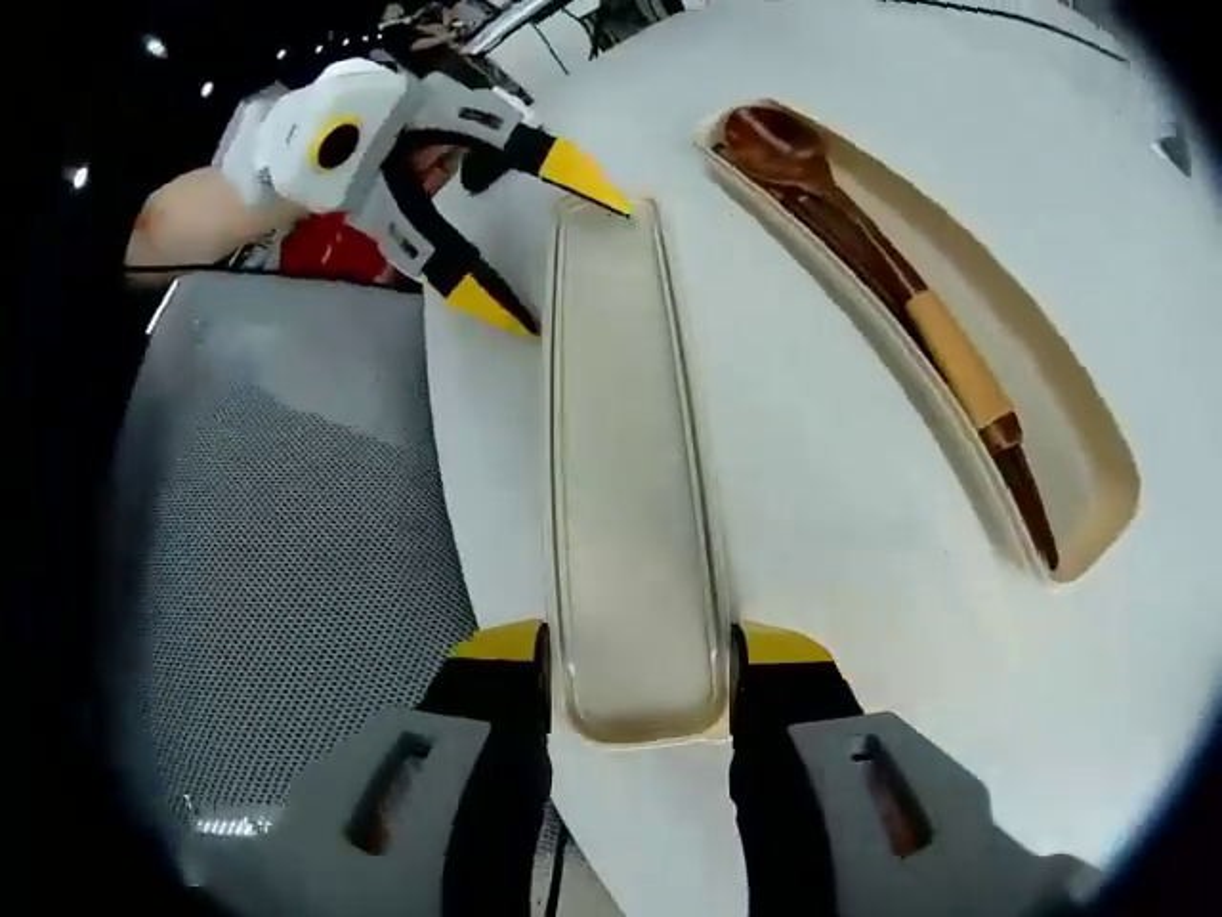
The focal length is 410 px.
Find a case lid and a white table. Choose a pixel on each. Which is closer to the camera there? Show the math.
Case lid: pixel (627, 478), depth ≈ 13.8 cm
White table: pixel (841, 533), depth ≈ 11.2 cm
Comparison: 11.2 < 13.8
Answer: white table
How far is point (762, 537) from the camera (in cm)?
12.5
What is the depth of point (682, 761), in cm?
11.7
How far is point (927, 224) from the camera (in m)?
0.099
